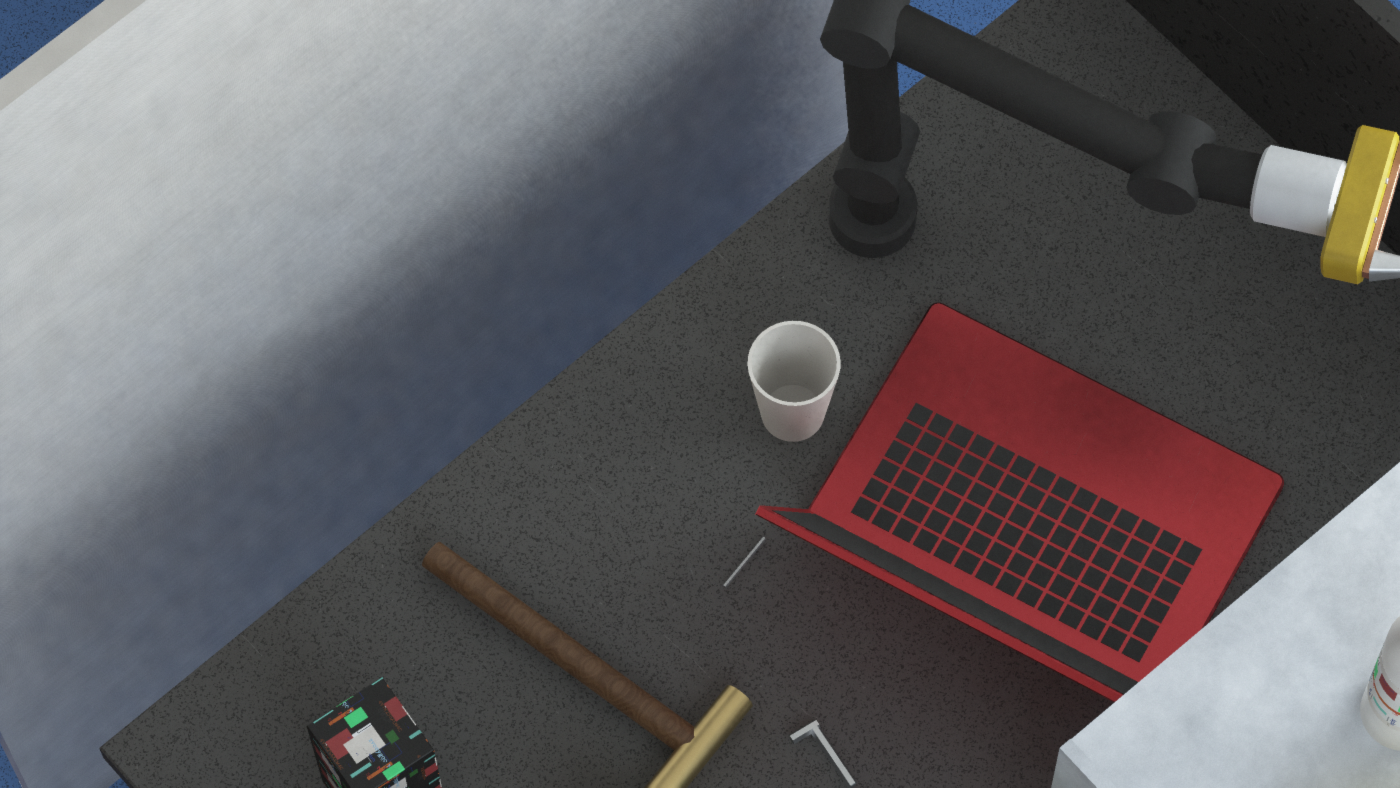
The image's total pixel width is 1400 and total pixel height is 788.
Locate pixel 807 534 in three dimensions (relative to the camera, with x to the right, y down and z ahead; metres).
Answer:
(0.082, 0.107, 3.257)

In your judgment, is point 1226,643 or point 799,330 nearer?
point 1226,643

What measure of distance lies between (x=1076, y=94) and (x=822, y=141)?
1.02 metres

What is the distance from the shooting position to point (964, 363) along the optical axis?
3511 mm

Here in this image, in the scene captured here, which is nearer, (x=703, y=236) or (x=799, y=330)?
(x=799, y=330)

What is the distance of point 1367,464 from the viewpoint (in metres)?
3.48

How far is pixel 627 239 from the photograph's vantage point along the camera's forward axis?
4093 millimetres

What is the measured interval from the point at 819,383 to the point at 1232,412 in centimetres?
34.1

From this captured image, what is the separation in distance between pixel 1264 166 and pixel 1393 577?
0.34 meters

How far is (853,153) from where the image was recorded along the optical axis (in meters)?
3.44

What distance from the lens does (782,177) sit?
14.023 ft

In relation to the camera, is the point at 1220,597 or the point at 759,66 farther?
the point at 759,66

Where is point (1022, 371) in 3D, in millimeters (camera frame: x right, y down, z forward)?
(265, -19, 3508)

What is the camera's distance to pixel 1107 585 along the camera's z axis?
11.258ft

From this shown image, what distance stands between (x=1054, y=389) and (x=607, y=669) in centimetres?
44.0

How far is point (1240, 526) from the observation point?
11.324 ft

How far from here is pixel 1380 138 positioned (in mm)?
3271
